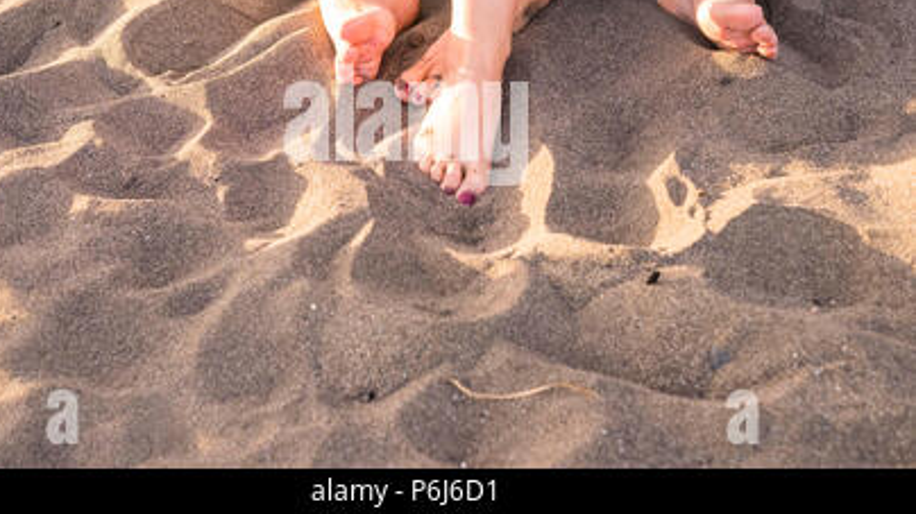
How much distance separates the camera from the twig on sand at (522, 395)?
~1649 millimeters
